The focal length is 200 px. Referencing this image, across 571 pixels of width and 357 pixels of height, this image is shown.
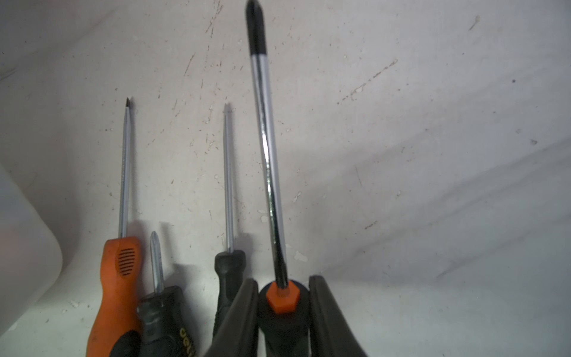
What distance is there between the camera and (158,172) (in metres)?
0.16

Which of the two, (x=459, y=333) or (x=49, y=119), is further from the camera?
(x=49, y=119)

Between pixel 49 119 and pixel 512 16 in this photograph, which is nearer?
pixel 512 16

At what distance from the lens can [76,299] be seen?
15.3cm

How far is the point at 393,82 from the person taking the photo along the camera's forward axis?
14.9 centimetres

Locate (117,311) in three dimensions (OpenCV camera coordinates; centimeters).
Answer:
(-10.6, 8.1, 12.8)

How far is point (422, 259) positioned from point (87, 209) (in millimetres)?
253

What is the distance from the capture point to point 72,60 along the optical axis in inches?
6.72

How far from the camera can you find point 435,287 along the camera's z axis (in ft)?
0.44

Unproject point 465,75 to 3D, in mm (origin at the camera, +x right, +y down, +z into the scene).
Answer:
(134, -68, 146)

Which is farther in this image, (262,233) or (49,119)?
(49,119)

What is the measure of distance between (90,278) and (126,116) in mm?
120

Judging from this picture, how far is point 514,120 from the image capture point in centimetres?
14.1

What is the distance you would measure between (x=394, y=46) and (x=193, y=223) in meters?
0.20

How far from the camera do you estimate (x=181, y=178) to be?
155 millimetres

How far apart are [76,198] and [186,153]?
9.6cm

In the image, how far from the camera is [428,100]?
0.15m

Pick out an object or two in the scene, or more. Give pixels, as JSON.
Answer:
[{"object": "screwdriver", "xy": [266, 139]}]
